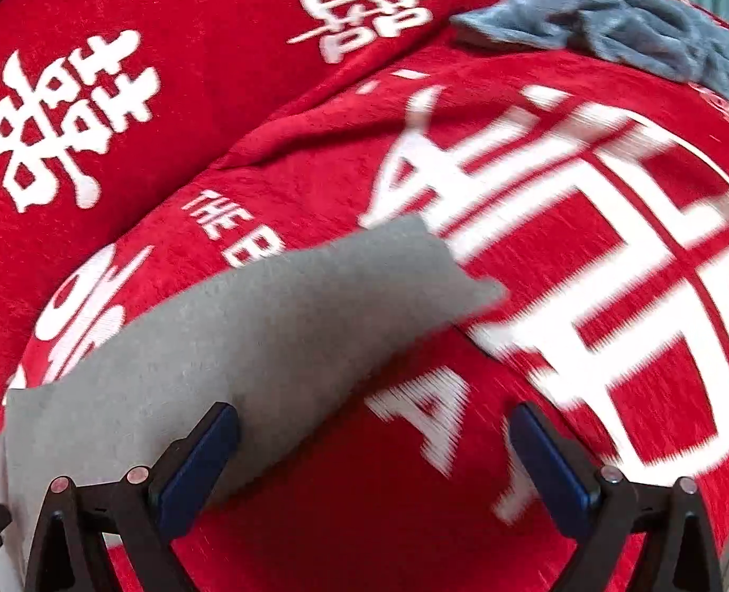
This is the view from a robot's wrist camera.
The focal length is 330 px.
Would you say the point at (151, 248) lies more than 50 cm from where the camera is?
no
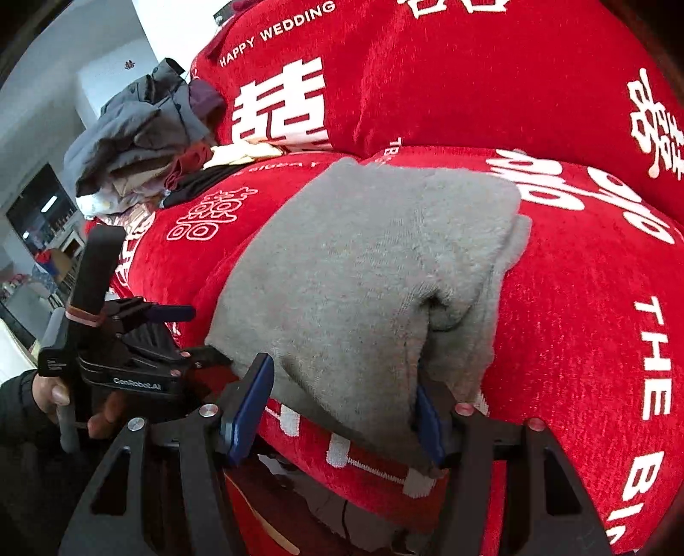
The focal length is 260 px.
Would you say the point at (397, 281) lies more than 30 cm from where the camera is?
no
